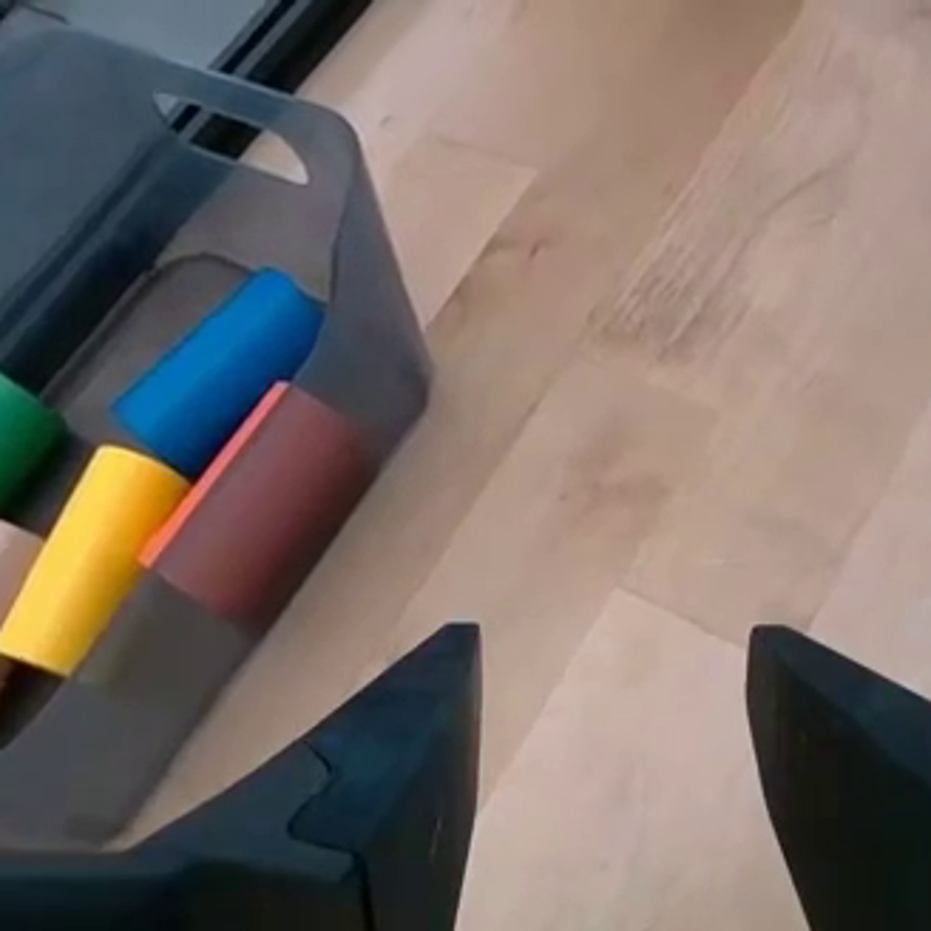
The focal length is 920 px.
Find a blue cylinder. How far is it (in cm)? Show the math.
Position in the image: (188, 401)
Edge pixels: (148, 447), (302, 293)
Span in pixels = √((302 − 148)² + (447 − 293)²) = 218 px
Physical span ≈ 6.1 cm
Depth = focal length × physical span / span in pixels = 920 × 6.1 / 218 = 25.7 cm
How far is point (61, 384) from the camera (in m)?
0.306
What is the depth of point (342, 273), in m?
0.209
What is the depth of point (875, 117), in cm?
28.1
